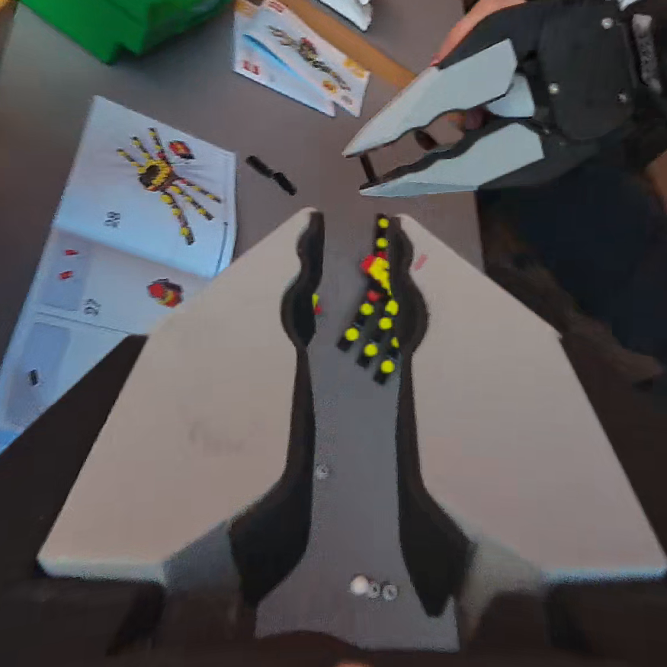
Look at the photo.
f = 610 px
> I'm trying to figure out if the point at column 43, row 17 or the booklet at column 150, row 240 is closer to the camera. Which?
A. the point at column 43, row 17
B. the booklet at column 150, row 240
B
